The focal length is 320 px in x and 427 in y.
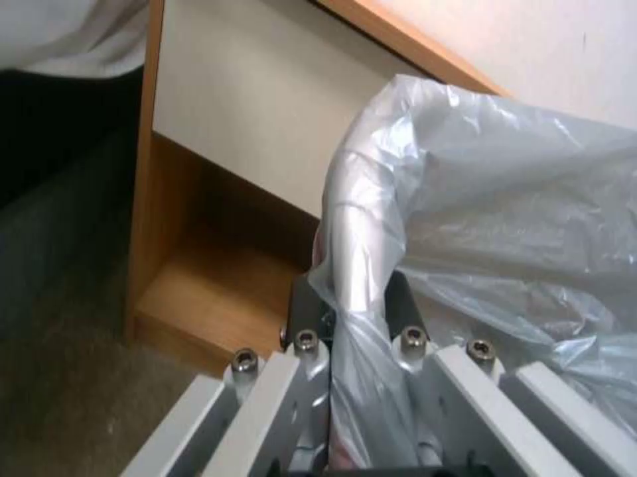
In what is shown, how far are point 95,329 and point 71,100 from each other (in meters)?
0.249

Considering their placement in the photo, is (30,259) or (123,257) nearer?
(30,259)

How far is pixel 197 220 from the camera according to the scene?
61.7 cm

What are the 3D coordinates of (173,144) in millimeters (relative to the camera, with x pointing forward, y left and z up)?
(424, 190, 96)

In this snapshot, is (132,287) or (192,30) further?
(132,287)

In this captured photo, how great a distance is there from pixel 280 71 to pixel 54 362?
0.414 metres

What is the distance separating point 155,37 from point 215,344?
31.2cm

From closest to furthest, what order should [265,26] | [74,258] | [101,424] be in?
1. [265,26]
2. [101,424]
3. [74,258]

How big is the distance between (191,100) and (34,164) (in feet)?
0.588

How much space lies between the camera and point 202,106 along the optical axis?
1.103 feet

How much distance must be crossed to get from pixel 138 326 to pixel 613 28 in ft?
2.856

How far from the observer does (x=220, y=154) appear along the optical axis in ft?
1.162

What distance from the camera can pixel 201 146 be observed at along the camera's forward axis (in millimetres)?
353

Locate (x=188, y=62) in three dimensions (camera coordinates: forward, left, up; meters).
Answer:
(0.320, 0.128, 0.134)

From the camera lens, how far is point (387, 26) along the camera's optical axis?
27.4 cm

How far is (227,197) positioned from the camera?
2.285 feet

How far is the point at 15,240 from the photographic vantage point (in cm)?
38.6

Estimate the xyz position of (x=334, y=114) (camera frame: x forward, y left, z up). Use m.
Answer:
(0.324, -0.016, 0.095)

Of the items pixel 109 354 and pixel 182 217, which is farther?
pixel 182 217

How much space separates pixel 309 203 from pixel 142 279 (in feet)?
0.871

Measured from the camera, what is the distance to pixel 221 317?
1.669 ft

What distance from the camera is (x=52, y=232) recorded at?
0.450 m

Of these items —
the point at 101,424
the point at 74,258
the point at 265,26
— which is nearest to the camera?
the point at 265,26
